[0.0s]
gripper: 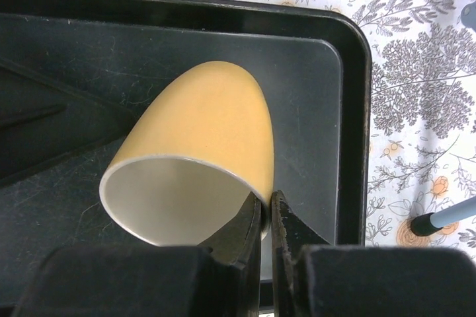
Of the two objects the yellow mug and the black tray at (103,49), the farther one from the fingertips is the black tray.
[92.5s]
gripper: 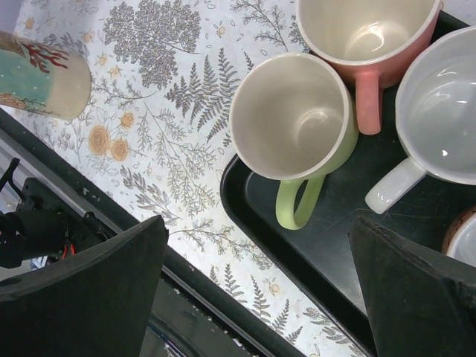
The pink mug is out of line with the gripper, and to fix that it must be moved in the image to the left.
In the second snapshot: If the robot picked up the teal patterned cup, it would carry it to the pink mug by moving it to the right in the frame.
